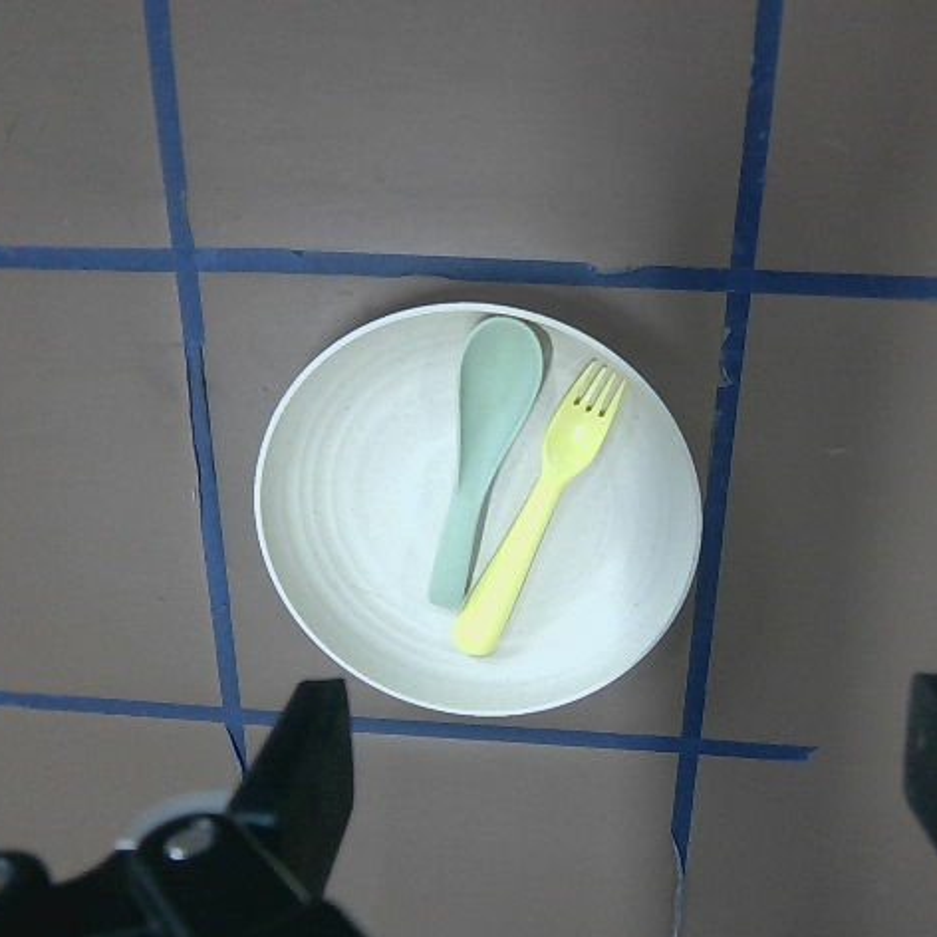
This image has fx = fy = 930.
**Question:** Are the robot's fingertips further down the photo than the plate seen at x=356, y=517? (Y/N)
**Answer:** Y.

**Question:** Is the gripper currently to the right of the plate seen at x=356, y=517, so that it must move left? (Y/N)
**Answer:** Y

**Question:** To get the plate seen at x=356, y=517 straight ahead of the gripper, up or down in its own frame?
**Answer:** Move down.

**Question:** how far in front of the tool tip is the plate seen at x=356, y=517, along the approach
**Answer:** It's 10.6 inches.

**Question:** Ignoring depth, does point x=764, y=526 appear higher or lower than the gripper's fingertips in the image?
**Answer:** Point x=764, y=526 is higher in the image.

